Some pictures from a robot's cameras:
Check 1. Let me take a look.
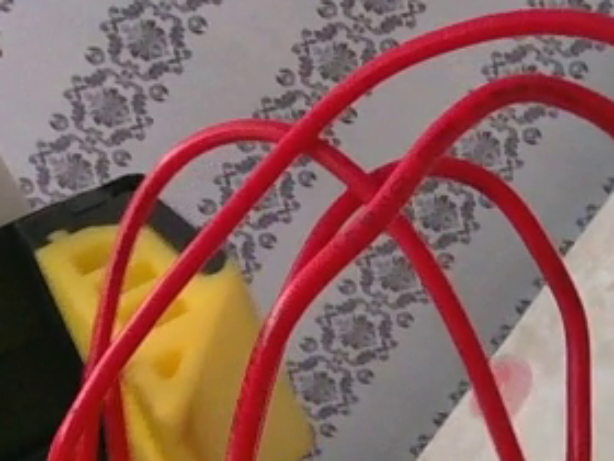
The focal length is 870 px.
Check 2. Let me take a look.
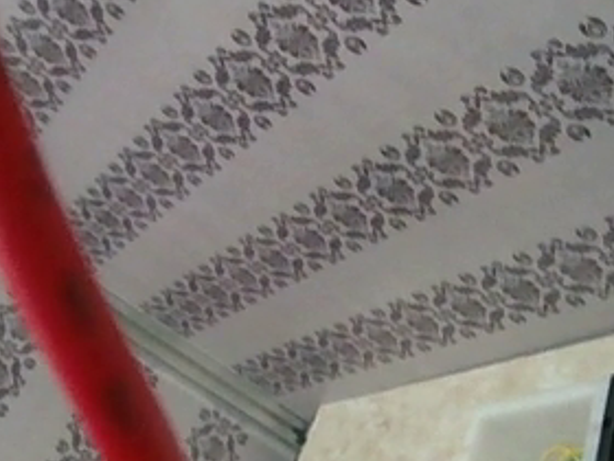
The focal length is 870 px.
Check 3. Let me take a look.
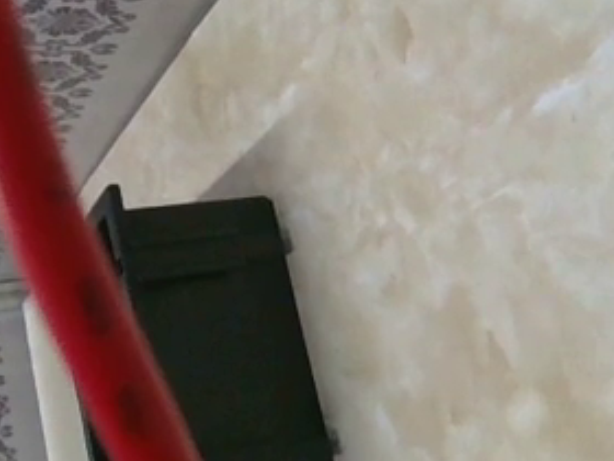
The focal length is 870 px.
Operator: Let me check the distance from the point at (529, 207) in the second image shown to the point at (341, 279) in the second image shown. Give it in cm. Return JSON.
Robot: {"result_cm": 21.8}
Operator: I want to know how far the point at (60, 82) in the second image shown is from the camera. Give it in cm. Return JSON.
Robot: {"result_cm": 69.7}
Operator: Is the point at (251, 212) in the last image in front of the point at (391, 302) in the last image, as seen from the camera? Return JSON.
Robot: {"result": false}
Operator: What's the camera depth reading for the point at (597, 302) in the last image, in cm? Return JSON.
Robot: {"result_cm": 23.7}
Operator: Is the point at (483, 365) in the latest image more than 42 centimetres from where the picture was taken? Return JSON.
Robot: {"result": false}
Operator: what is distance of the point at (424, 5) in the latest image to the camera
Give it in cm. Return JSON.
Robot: {"result_cm": 28.5}
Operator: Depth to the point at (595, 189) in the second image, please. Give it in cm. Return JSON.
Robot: {"result_cm": 57.7}
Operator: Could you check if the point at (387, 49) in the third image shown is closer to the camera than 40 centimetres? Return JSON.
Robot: {"result": true}
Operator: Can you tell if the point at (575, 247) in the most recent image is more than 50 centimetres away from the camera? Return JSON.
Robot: {"result": false}
